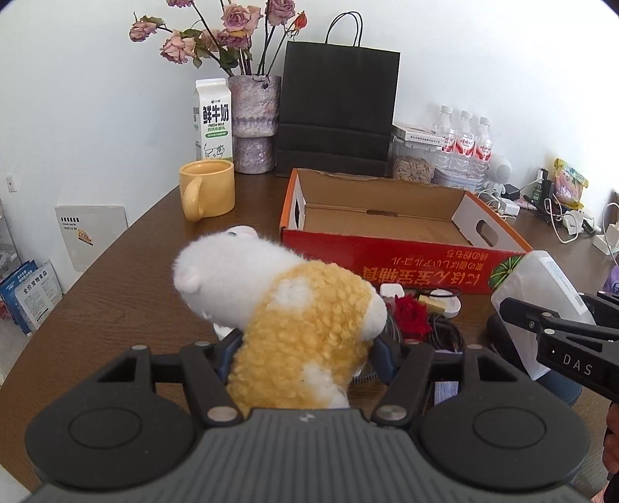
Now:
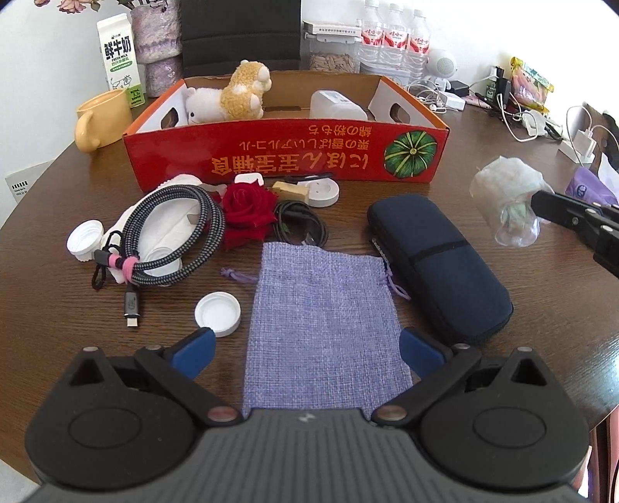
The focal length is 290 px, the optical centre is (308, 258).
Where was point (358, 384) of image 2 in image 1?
hidden
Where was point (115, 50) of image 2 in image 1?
[213, 116]
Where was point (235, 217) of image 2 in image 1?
[408, 327]
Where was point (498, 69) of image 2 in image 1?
[543, 171]
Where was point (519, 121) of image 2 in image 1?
[560, 220]
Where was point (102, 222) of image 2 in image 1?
hidden
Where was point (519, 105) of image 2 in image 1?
[560, 205]
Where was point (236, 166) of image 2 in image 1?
[382, 276]
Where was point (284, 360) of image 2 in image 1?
hidden
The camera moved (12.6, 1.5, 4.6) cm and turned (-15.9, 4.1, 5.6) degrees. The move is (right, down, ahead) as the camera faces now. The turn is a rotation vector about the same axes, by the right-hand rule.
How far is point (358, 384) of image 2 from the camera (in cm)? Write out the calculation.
Match in image 1: hidden, so can't triangulate
Estimated depth ≈ 15.5 cm
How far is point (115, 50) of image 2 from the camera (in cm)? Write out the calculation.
Match in image 1: (213, 116)
Lens distortion: too large to triangulate
Estimated depth ≈ 37.7 cm
